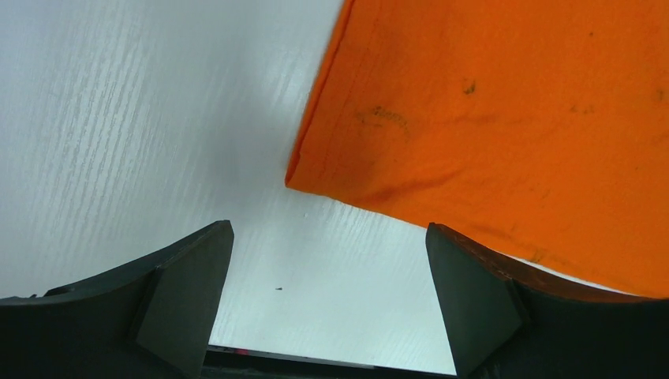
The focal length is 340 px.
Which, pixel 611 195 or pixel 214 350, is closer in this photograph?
pixel 214 350

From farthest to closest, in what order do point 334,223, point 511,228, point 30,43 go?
point 511,228
point 334,223
point 30,43

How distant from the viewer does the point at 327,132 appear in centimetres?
16.7

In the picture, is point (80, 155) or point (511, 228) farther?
point (511, 228)

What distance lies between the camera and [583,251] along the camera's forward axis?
0.797 feet

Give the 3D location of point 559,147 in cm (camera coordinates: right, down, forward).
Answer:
(13.7, -2.6, 20.6)

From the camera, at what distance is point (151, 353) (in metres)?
0.08

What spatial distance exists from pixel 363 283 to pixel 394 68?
0.12 meters

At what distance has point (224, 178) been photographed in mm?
163

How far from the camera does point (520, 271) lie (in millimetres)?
91

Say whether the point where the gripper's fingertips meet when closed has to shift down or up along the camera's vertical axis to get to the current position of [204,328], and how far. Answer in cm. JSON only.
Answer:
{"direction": "down", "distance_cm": 3.0}

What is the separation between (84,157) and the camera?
0.477ft

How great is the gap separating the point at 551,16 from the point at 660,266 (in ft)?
0.76

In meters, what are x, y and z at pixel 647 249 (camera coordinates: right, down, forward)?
(0.241, 0.046, 0.260)

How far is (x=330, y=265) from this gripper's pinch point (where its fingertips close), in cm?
5.3

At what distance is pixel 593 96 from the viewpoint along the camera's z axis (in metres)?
0.20

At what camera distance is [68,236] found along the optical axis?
15.5 cm

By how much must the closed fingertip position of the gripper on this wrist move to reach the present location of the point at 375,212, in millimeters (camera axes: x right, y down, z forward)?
(26, -6, 41)

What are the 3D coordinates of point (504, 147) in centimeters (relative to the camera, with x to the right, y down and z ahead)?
(9.8, -2.5, 19.6)

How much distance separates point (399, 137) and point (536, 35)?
9.0cm

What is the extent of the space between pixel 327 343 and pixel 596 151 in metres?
0.21

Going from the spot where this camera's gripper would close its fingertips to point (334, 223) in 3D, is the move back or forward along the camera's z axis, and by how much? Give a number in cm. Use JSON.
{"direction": "forward", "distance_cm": 3.7}

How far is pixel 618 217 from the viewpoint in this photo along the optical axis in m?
0.24

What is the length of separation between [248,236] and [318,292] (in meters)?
0.06

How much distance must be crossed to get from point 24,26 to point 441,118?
182 mm

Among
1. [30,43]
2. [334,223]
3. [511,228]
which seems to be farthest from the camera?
[511,228]
